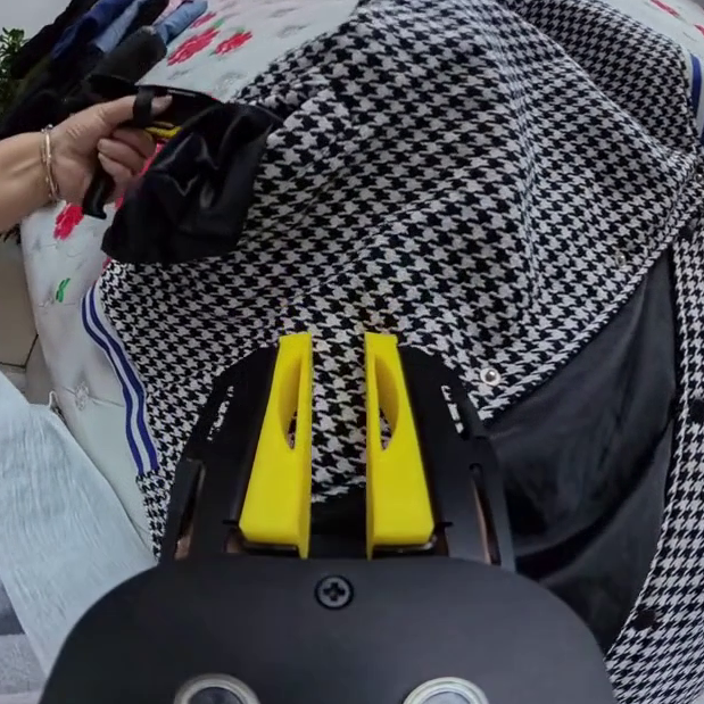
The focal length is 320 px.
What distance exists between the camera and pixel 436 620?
0.133 feet

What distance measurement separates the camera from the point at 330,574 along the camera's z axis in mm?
47

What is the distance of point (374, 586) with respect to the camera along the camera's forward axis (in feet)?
0.149

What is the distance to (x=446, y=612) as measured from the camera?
42 mm

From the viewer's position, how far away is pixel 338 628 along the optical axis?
3.9 cm

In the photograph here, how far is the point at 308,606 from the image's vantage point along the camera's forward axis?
1.66 inches

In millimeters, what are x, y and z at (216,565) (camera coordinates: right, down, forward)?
(-23, 38, 46)

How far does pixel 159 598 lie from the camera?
0.128 ft

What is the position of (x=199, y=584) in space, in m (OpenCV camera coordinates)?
(-0.026, 0.041, 0.043)

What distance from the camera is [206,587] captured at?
43 mm

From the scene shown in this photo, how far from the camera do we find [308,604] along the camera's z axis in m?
0.042
